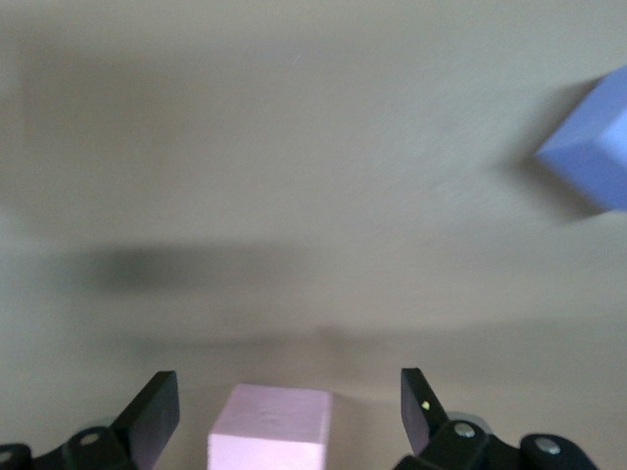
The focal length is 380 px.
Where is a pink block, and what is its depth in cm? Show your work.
Location: (271, 427)
Endpoints: (213, 426), (328, 426)
Size in the image = 328 - 213 = 115 px
Physical size ≈ 6.5 cm
Distance = focal length * physical size / size in the image = 380 * 6.5 / 115 = 21.5 cm
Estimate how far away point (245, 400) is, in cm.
23.8
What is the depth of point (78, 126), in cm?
25.3
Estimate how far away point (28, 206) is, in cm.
26.0
